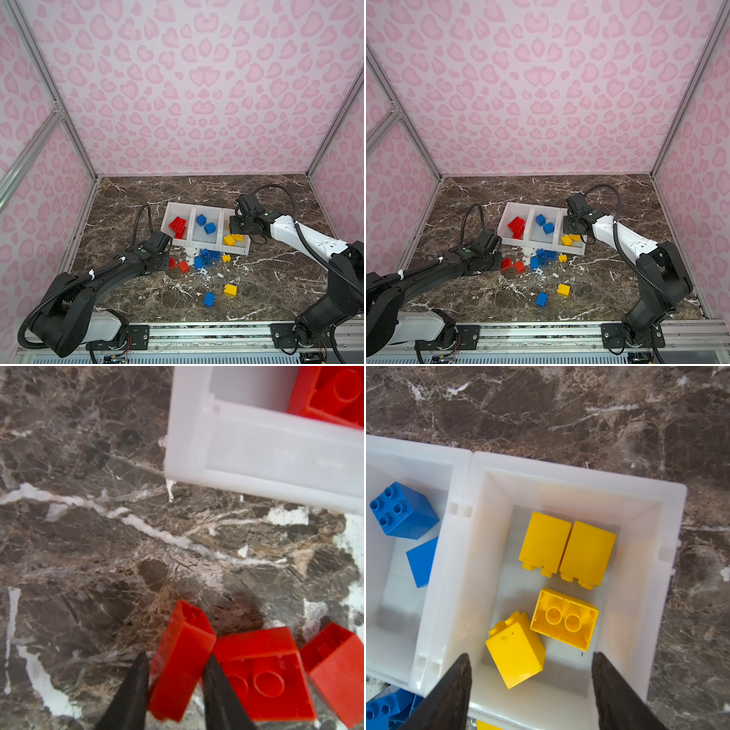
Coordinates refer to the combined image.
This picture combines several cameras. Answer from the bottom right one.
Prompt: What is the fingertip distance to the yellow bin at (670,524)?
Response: 9.6 centimetres away.

